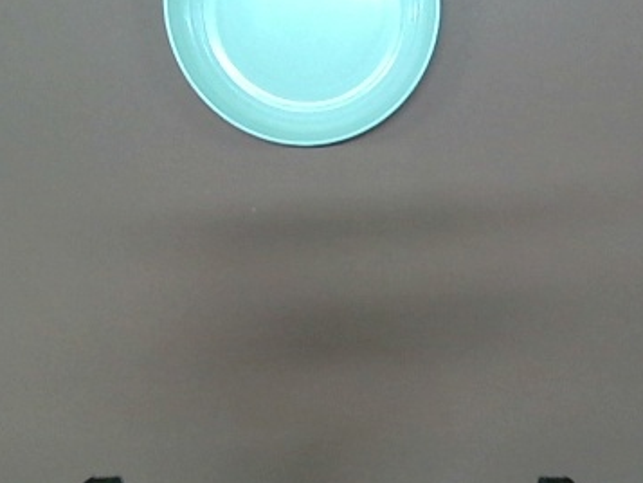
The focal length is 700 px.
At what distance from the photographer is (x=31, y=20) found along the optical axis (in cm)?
53.6

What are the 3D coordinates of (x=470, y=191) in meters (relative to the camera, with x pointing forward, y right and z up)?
(0.546, 0.119, 0.039)

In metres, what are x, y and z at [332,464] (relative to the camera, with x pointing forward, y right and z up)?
(0.617, 0.011, -0.195)

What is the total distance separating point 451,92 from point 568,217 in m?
0.138

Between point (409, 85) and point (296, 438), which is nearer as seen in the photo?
point (409, 85)

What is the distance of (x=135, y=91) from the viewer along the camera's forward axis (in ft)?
1.784

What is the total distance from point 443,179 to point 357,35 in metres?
0.129

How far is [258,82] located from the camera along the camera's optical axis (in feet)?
1.744

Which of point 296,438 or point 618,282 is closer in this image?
point 618,282

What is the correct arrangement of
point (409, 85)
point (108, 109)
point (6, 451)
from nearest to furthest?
point (409, 85) < point (108, 109) < point (6, 451)

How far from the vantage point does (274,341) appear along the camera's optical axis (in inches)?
23.23

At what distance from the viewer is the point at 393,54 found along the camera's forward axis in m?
0.517

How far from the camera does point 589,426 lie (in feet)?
1.942

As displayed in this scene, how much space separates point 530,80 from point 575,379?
0.836ft

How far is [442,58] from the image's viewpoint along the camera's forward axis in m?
0.522

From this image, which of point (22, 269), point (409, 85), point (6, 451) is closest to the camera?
point (409, 85)

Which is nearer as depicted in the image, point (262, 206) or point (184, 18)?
point (184, 18)

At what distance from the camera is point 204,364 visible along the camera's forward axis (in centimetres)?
60.0

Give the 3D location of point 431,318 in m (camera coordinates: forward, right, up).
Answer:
(0.576, 0.092, -0.063)

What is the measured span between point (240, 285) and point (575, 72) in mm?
314

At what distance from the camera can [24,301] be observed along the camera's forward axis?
0.596 meters

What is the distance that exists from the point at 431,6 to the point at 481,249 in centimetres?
19.4

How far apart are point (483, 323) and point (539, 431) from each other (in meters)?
0.114
